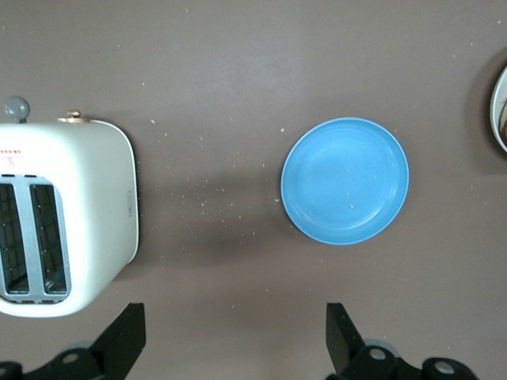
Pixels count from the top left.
To push the toaster off the nearer of the photo's left and right edges, which side of it do I poke, right or left? -> right
To group a napkin with the toaster, which side of the photo, left or right, should it be placed on? -> left
